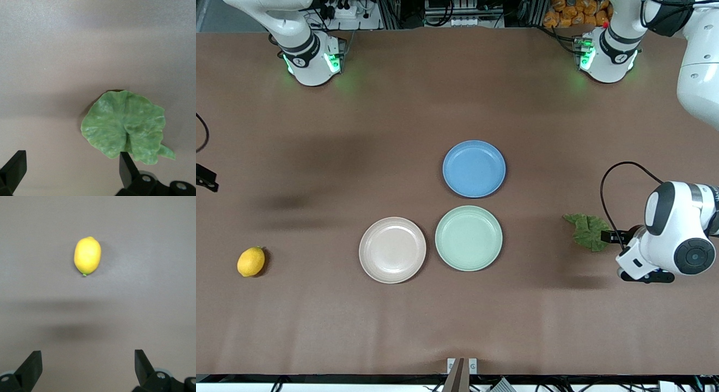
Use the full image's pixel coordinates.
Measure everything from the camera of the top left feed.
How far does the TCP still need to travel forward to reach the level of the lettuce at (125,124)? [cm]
~6.4 centimetres
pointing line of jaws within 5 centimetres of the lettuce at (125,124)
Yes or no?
No
